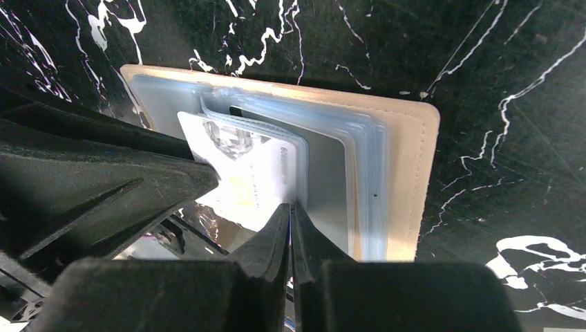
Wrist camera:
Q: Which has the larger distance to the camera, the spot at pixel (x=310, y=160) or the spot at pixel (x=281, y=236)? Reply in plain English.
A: The spot at pixel (x=310, y=160) is the farther one.
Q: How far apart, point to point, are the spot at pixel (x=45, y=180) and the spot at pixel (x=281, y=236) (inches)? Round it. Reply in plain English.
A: approx 4 inches
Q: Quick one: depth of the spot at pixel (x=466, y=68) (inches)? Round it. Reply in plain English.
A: Its depth is about 3 inches.
